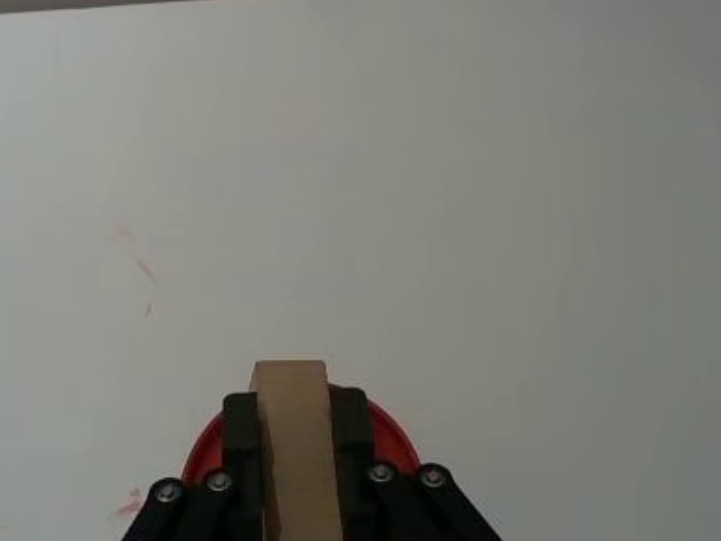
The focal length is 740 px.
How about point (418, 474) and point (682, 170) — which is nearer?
point (418, 474)

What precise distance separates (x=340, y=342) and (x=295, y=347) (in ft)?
0.04

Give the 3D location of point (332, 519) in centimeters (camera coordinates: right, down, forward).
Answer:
(-0.6, 5.0, 15.0)

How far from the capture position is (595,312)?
225mm

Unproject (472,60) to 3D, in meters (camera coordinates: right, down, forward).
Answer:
(0.039, -0.074, 0.260)

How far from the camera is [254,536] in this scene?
0.473 ft

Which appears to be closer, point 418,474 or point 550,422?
point 418,474

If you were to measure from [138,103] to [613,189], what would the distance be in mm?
160

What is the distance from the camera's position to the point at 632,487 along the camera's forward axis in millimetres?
205

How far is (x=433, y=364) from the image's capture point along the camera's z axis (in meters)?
0.21

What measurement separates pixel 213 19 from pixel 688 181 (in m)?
0.17

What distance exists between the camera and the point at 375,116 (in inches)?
9.77

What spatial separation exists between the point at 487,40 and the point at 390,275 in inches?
3.91

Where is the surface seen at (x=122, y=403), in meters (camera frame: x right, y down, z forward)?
(-0.068, 0.038, 0.204)

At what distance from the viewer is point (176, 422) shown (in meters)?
0.20

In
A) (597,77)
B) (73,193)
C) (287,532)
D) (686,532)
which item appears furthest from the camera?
(597,77)

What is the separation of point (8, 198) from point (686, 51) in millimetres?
239

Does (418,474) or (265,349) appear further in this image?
(265,349)

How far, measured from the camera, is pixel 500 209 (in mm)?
237

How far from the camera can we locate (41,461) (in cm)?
19.6

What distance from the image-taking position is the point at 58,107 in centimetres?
24.3

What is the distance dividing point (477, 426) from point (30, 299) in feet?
0.45

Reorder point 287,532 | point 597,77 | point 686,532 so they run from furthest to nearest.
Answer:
point 597,77 > point 686,532 > point 287,532
